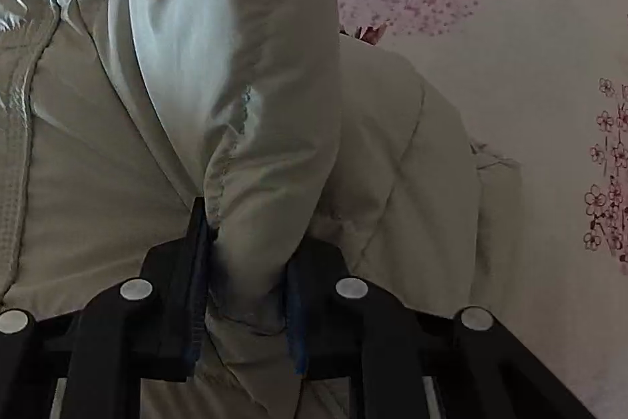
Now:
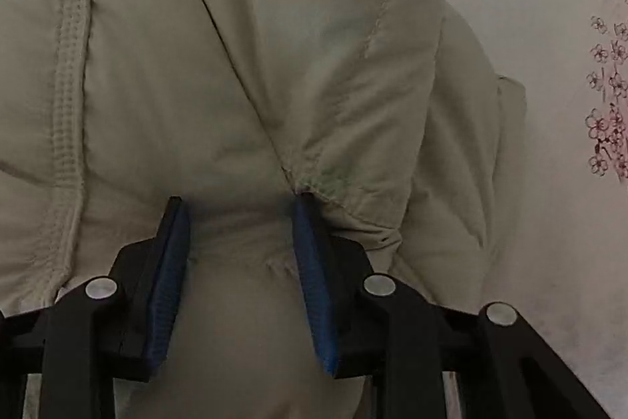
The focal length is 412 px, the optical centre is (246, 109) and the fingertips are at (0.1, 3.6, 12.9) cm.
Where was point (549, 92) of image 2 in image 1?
[549, 170]
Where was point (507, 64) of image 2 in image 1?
[508, 141]
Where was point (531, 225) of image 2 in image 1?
[519, 302]
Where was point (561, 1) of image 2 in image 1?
[570, 64]
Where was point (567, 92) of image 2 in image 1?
[568, 168]
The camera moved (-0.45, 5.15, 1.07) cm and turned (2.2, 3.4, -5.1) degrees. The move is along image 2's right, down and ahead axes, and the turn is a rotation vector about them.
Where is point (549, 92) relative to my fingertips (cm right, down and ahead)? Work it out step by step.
Same point in image 1: (549, 170)
Lens distortion: too large to triangulate
Depth ~ 14.1 cm
Right of the camera ~ 13.0 cm
Down from the camera ~ -0.7 cm
From the fingertips = (right, down, depth) - fingertips = (13.0, -0.7, 14.1) - (0.1, 3.6, 12.9) = (12.9, -4.3, 1.2) cm
Between the fingers? no
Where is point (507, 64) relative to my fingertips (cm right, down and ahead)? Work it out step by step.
Same point in image 1: (508, 141)
Lens distortion: too large to triangulate
Depth ~ 15.8 cm
Right of the camera ~ 11.8 cm
Down from the camera ~ -2.0 cm
From the fingertips = (right, down, depth) - fingertips = (11.8, -2.0, 15.8) - (0.1, 3.6, 12.9) = (11.7, -5.6, 2.9) cm
Between the fingers? no
